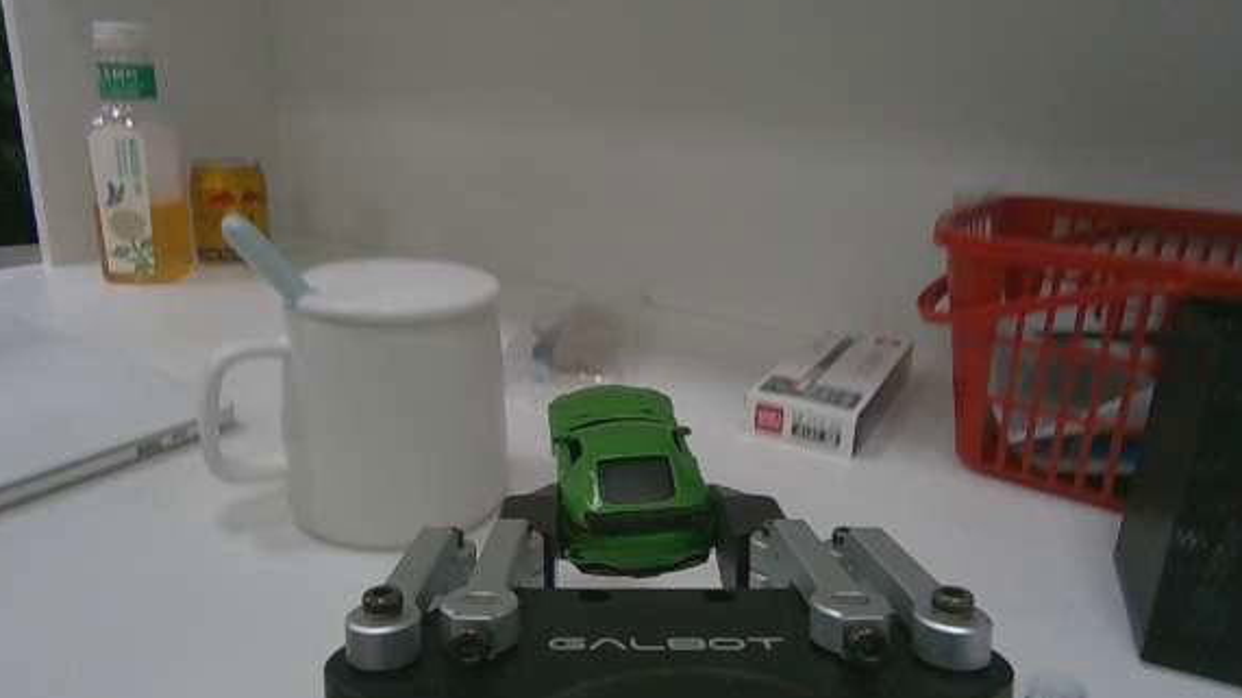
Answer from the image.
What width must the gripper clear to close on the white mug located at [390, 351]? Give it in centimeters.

I'd put it at 11.1 centimeters.

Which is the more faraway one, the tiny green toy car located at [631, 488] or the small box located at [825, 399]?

The small box sits farther back.

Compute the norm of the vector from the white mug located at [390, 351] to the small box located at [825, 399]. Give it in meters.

It's about 0.227 meters.

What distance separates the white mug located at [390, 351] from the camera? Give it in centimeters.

30.2 centimeters, roughly.

